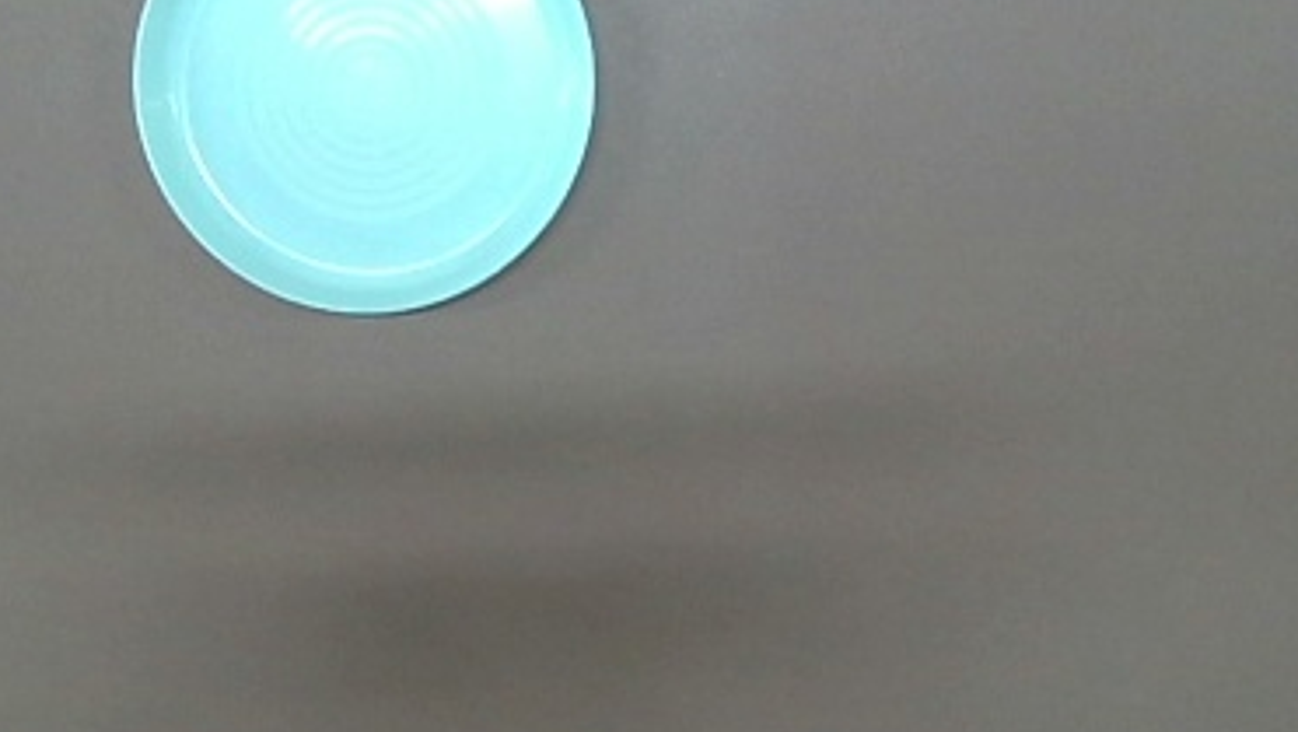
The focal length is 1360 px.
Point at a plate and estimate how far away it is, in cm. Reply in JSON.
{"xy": [362, 47], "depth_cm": 55.5}
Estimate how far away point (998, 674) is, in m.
0.579
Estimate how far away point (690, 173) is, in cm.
56.0
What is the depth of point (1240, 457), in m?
0.567
